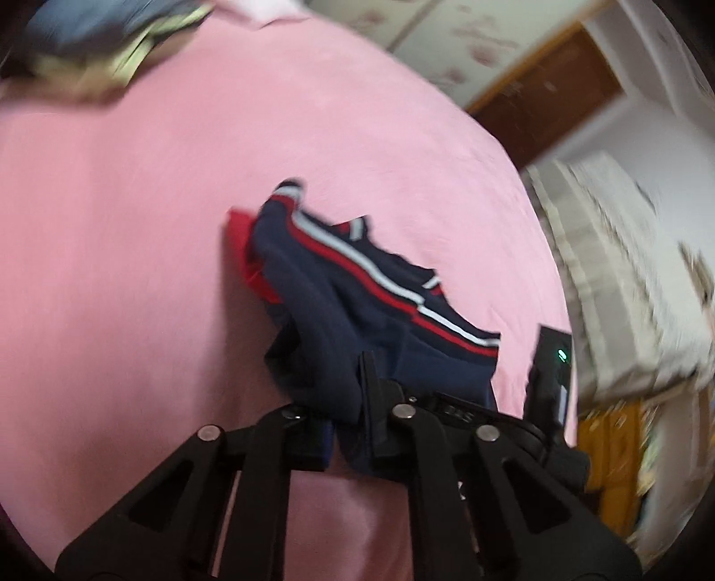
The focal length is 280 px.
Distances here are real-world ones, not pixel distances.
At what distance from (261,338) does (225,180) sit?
0.176 m

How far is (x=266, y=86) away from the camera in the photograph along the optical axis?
376mm

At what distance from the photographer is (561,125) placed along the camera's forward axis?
2.034 m

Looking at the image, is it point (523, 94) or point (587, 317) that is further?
point (523, 94)

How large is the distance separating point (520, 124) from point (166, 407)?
362.3 cm

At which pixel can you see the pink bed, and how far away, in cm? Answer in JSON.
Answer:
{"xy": [133, 250], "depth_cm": 18.2}

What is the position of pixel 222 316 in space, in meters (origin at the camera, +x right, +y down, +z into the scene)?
(-0.108, 0.022, 0.211)

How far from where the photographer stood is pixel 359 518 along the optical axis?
7.61 inches

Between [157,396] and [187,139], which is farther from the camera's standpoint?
[187,139]

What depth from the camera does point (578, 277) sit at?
47.99 inches

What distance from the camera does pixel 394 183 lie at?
43.9 centimetres

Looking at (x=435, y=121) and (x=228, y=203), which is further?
(x=435, y=121)

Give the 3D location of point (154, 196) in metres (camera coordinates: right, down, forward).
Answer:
(-0.194, -0.091, 0.208)

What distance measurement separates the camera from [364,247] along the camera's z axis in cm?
30.7

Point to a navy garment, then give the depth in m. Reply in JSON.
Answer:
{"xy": [357, 294], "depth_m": 0.268}

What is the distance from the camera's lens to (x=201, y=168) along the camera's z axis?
25.0cm

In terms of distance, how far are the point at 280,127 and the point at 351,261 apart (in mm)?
245

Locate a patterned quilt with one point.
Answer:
(626, 277)

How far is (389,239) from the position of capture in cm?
36.9

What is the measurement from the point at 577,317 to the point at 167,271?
5.438ft
